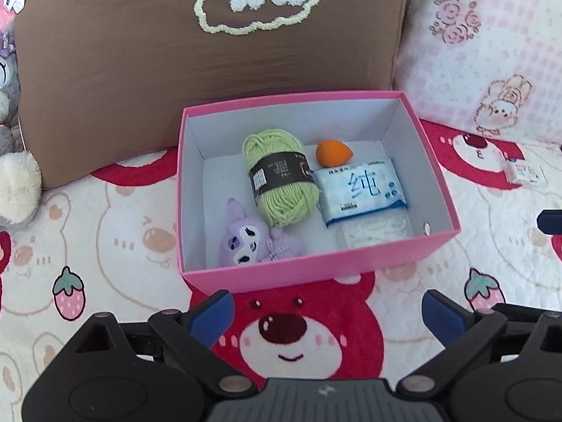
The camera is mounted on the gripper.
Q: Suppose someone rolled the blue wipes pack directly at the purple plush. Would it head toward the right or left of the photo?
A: Left.
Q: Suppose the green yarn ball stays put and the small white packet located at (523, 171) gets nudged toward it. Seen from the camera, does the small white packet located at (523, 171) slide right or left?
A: Left.
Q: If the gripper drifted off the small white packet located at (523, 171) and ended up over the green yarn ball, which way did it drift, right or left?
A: Left.
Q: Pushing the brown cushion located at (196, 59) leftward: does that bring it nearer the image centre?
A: No.
